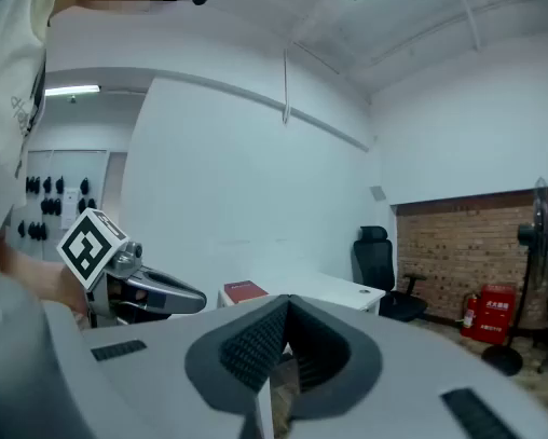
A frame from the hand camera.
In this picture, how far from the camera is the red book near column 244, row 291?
81.6 cm
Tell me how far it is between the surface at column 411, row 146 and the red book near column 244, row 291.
218.0 cm
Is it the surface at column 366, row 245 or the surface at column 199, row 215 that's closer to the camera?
the surface at column 199, row 215
